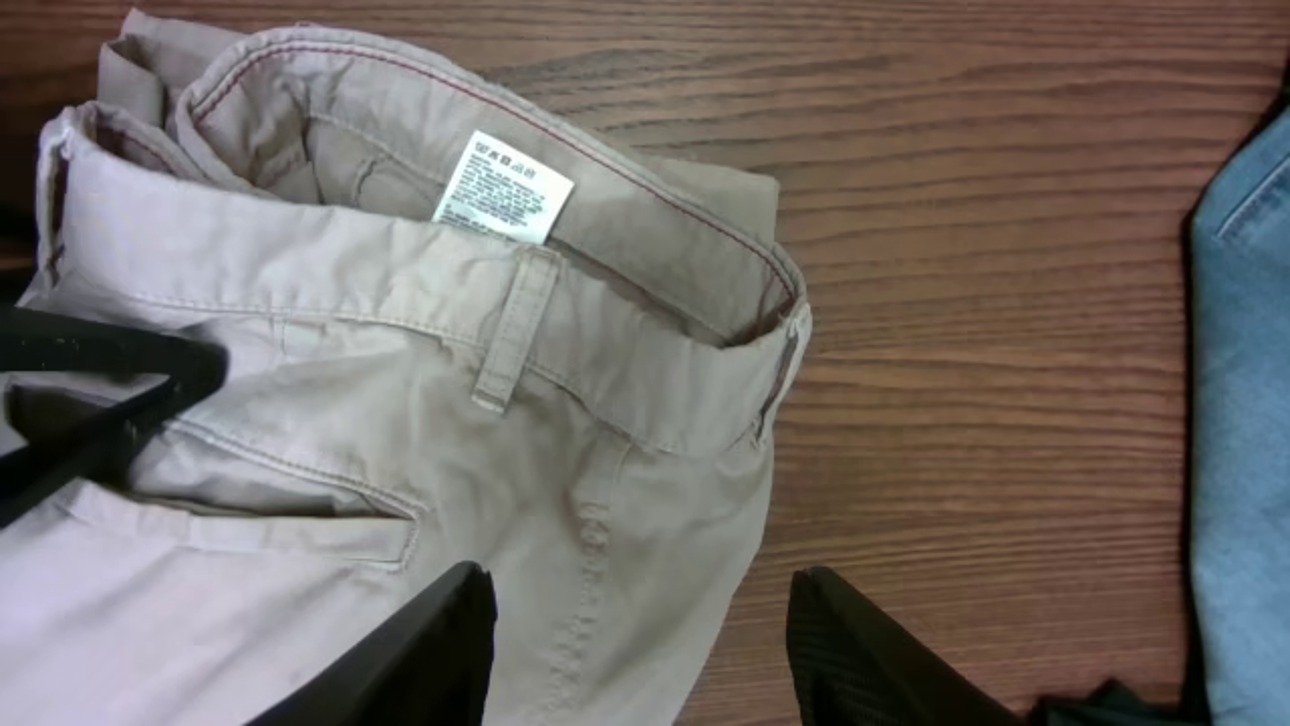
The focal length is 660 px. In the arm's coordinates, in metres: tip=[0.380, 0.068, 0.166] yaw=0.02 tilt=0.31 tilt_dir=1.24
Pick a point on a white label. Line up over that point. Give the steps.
White label: pixel (504, 192)
Spot straight below the gripper: (597, 401)
Gap right in the picture: about -0.033 m
Gap up in the picture: about 0.074 m
Picture right, in the arm's axes = (cos(yaw), sin(yaw)) = (cos(0.02), sin(0.02)) = (1.000, 0.020)
Picture up, in the arm's axes = (-sin(yaw), cos(yaw)) = (-0.020, 1.000)
Move = gap right * picture right + gap up * picture up = -0.033 * (1.000, 0.020) + 0.074 * (-0.020, 1.000) = (-0.034, 0.073) m
Goal = tip + move = (0.380, 0.068) + (-0.034, 0.073) = (0.346, 0.141) m
Length of the move = sqrt((-0.034)^2 + 0.073^2) = 0.081 m
Already lined up (within 0.02 m)? 0.081 >= 0.02, so no
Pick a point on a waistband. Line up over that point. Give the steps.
Waistband: pixel (603, 345)
Spot straight below the gripper: (597, 401)
Gap right in the picture: about 0.001 m
Gap up in the picture: about 0.020 m
Picture right, in the arm's axes = (cos(yaw), sin(yaw)) = (cos(0.02), sin(0.02)) = (1.000, 0.020)
Picture up, in the arm's axes = (-sin(yaw), cos(yaw)) = (-0.020, 1.000)
Move = gap right * picture right + gap up * picture up = 0.001 * (1.000, 0.020) + 0.020 * (-0.020, 1.000) = (0.001, 0.020) m
Goal = tip + move = (0.380, 0.068) + (0.001, 0.020) = (0.381, 0.088) m
Length of the move = sqrt(0.001^2 + 0.020^2) = 0.02002 m
Already lined up (within 0.02 m)? 0.02002 >= 0.02, so no
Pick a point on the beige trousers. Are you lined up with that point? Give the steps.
Beige trousers: pixel (404, 464)
Spot straight below the gripper: (597, 401)
Gap right in the picture: about -0.066 m
Gap up in the picture: about -0.020 m
Picture right, in the arm's axes = (cos(yaw), sin(yaw)) = (cos(0.02), sin(0.02)) = (1.000, 0.020)
Picture up, in the arm's axes = (-sin(yaw), cos(yaw)) = (-0.020, 1.000)
Move = gap right * picture right + gap up * picture up = -0.066 * (1.000, 0.020) + (-0.020) * (-0.020, 1.000) = (-0.066, -0.021) m
Goal = tip + move = (0.380, 0.068) + (-0.066, -0.021) = (0.314, 0.047) m
Length of the move = sqrt((-0.066)^2 + (-0.021)^2) = 0.069 m
Lined up (within 0.02 m)? 0.069 >= 0.02, so no
